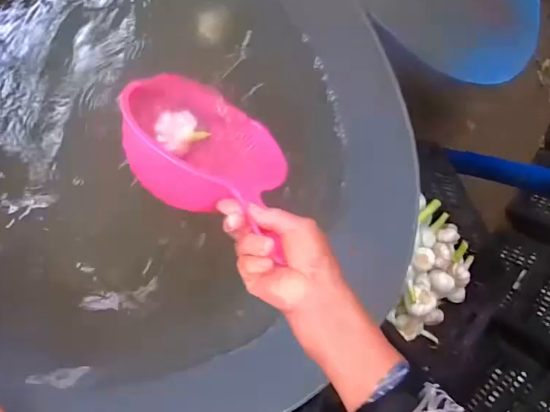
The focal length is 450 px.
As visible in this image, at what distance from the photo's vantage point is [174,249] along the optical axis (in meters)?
0.532

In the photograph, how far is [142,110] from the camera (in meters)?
0.483

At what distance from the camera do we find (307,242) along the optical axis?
378 mm

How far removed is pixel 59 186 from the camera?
444 millimetres

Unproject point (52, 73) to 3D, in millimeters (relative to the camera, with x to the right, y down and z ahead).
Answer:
(-229, -154, 425)

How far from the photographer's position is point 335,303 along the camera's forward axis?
35.9 cm

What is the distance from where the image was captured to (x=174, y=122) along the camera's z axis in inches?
19.99

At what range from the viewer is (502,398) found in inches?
37.14

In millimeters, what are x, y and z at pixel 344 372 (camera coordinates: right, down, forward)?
(62, 133, 348)

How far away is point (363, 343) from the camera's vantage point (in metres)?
0.348

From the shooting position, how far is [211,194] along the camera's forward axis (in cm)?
45.8

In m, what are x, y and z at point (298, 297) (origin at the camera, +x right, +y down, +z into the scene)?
(0.020, 0.074, 0.363)
